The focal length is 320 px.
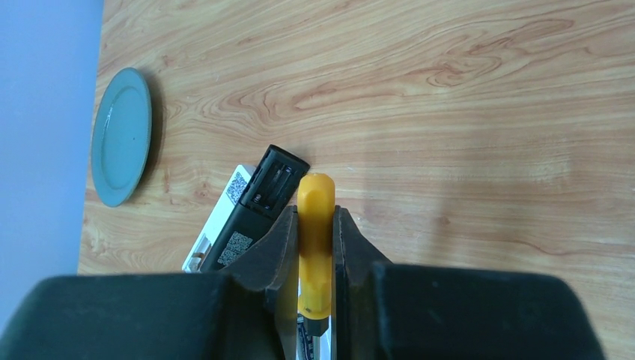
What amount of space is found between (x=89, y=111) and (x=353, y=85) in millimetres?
657

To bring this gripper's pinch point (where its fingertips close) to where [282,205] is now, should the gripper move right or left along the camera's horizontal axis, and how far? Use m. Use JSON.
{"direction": "left", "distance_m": 0.023}

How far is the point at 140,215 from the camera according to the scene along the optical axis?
18.89 inches

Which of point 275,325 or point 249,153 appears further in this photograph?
point 249,153

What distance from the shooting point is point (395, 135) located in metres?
0.238

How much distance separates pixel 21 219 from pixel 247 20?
58.8 centimetres

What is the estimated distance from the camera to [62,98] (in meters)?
0.642

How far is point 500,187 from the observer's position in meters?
0.193

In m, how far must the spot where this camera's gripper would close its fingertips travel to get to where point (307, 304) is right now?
0.042

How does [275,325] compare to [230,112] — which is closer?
[275,325]

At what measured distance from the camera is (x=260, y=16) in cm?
34.6

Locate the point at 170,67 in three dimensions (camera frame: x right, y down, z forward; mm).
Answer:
(-208, -159, 462)

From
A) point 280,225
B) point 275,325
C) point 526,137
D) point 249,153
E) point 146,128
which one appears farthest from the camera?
point 146,128

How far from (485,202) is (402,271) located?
0.189m

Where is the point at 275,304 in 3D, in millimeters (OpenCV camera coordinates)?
(-8, 25, 63)

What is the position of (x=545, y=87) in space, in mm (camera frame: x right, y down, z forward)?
(133, -52, 183)

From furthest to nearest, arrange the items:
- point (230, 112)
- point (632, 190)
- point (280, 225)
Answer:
point (230, 112)
point (632, 190)
point (280, 225)

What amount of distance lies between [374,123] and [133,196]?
420 mm

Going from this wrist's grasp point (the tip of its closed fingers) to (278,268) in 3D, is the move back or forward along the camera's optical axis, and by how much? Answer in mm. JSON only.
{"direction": "back", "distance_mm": 69}

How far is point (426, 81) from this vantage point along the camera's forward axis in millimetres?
227

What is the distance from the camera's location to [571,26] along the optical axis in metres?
0.178

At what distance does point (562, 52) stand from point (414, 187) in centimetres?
11.4

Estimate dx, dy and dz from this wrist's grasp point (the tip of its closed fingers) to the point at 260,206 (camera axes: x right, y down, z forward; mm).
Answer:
(-43, 8, 142)

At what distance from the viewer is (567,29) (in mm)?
179

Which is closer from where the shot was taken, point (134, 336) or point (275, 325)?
point (134, 336)

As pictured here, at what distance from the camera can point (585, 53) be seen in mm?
173
